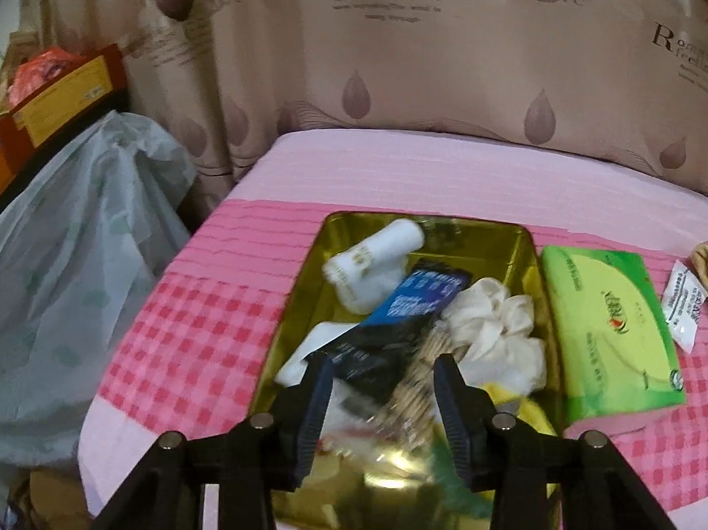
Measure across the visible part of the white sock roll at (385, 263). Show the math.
Real size ≈ 7.6 cm
Edges: (335, 294), (424, 240)
Size in pixels = √((424 - 335)² + (294 - 240)²) = 104 px
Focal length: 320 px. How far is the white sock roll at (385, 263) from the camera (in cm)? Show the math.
Distance from the camera = focal length · real size / size in pixels = 320 · 7.6 / 104 = 23.4 cm
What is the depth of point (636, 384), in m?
0.128
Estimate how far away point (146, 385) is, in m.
0.206
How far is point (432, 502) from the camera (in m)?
0.148
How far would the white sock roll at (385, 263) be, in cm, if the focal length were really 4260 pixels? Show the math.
Distance from the camera = focal length · real size / size in pixels = 4260 · 7.6 / 104 = 311.3 cm
